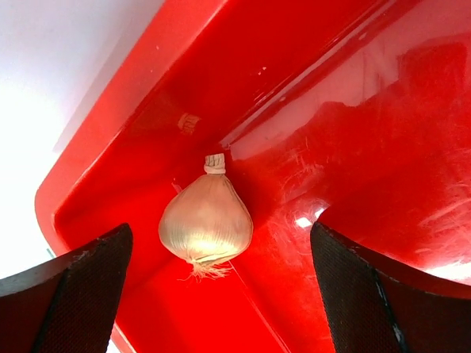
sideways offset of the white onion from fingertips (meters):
left: 0.005
